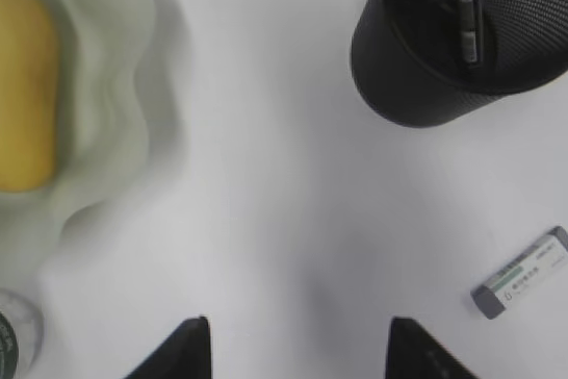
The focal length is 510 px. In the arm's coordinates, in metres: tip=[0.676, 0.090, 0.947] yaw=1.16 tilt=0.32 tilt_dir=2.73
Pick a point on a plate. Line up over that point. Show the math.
Plate: pixel (111, 123)
Where the gripper would land: (292, 262)
Offset right in the picture ≈ -0.088 m
Offset up in the picture ≈ 0.071 m
Picture right, in the arm's axes = (cos(yaw), sin(yaw)) = (cos(1.16), sin(1.16)) = (0.399, 0.917)
Picture up, in the arm's axes = (-sin(yaw), cos(yaw)) = (-0.917, 0.399)
Move = offset right * picture right + offset up * picture up = -0.088 * (0.399, 0.917) + 0.071 * (-0.917, 0.399) = (-0.100, -0.052) m
Target = tip + move = (0.676, 0.090) + (-0.100, -0.052) = (0.576, 0.038) m
Length of the move = sqrt((-0.100)^2 + (-0.052)^2) = 0.113 m
Already lined up (within 0.02 m)? 0.113 >= 0.02, so no
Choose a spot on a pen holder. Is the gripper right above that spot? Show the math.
Pen holder: pixel (474, 49)
Where the gripper would land: (292, 262)
Offset right in the picture ≈ 0.086 m
Offset up in the picture ≈ 0.106 m
Picture right, in the arm's axes = (cos(yaw), sin(yaw)) = (cos(1.16), sin(1.16)) = (0.399, 0.917)
Picture up, in the arm's axes = (-sin(yaw), cos(yaw)) = (-0.917, 0.399)
Move = offset right * picture right + offset up * picture up = 0.086 * (0.399, 0.917) + 0.106 * (-0.917, 0.399) = (-0.063, 0.121) m
Target = tip + move = (0.676, 0.090) + (-0.063, 0.121) = (0.613, 0.211) m
Length of the move = sqrt((-0.063)^2 + 0.121^2) = 0.136 m
Lined up (within 0.02 m)? 0.136 >= 0.02, so no
